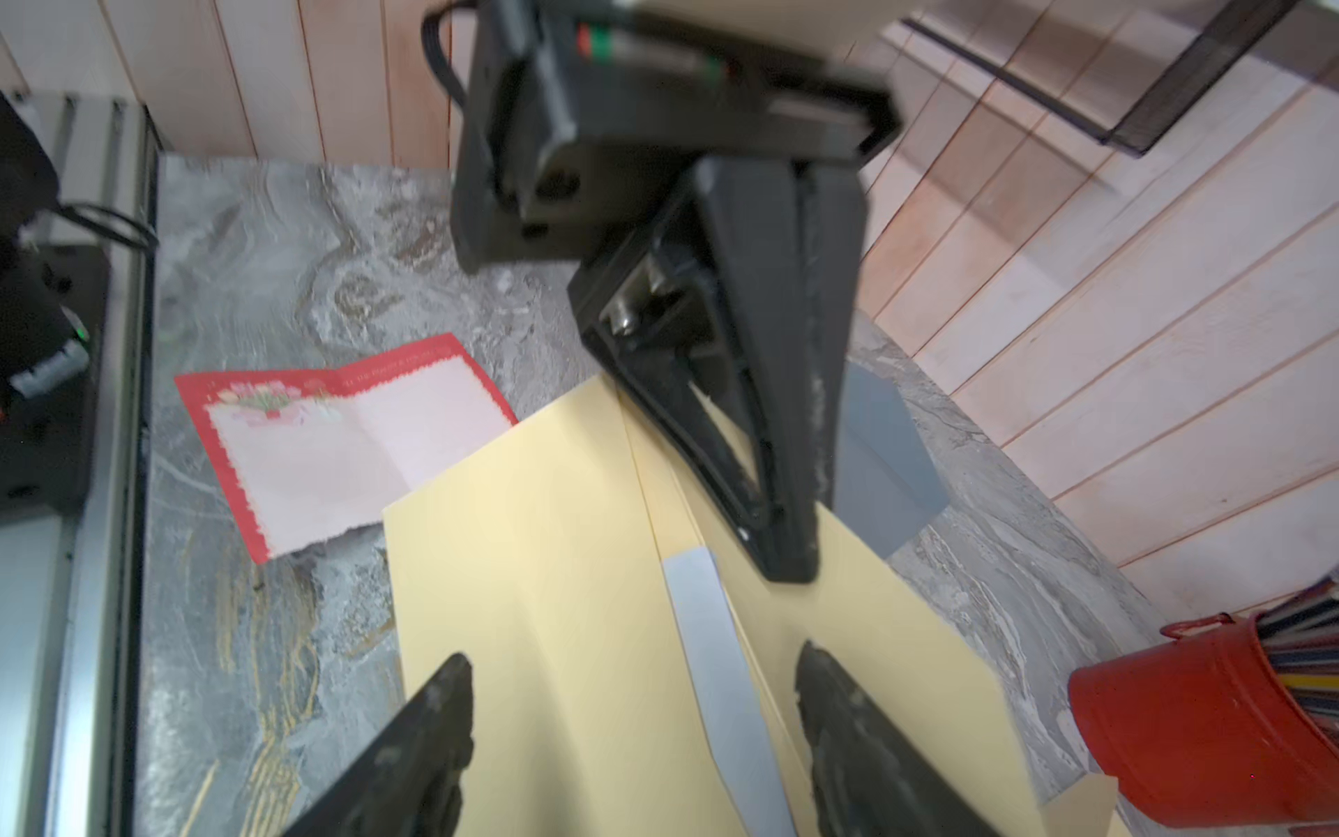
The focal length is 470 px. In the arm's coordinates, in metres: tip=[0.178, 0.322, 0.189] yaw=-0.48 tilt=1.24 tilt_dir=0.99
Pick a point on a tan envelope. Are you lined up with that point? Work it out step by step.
Tan envelope: at (552, 615)
Going straight down, the gripper lands at: (613, 714)
Error right in the image ≈ -0.017 m
Error up in the image ≈ 0.024 m
Image right, in the arm's axes = (cos(yaw), sin(yaw)) = (cos(-0.48), sin(-0.48)) = (0.887, -0.462)
Image up, in the arm's axes = (-sin(yaw), cos(yaw)) = (0.462, 0.887)
Move = error right × image right + error up × image up = -0.017 × (0.887, -0.462) + 0.024 × (0.462, 0.887) = (-0.004, 0.029) m
New position = tip + move = (0.178, 0.322) + (-0.004, 0.029) = (0.174, 0.351) m
Length of the move = √((-0.004)² + 0.029²) = 0.029 m
Lined up (within 0.02 m)? 0.029 ≥ 0.02, so no
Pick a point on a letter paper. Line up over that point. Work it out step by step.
Letter paper: at (326, 448)
Going straight down, the gripper lands at: (613, 714)
Error right in the image ≈ -0.151 m
Error up in the image ≈ 0.148 m
Image right, in the arm's axes = (cos(yaw), sin(yaw)) = (cos(-0.48), sin(-0.48)) = (0.887, -0.462)
Image up, in the arm's axes = (-sin(yaw), cos(yaw)) = (0.462, 0.887)
Move = error right × image right + error up × image up = -0.151 × (0.887, -0.462) + 0.148 × (0.462, 0.887) = (-0.066, 0.201) m
New position = tip + move = (0.178, 0.322) + (-0.066, 0.201) = (0.112, 0.523) m
Length of the move = √((-0.066)² + 0.201²) = 0.212 m
Lined up before moving (within 0.02 m)? 0.212 ≥ 0.02, so no
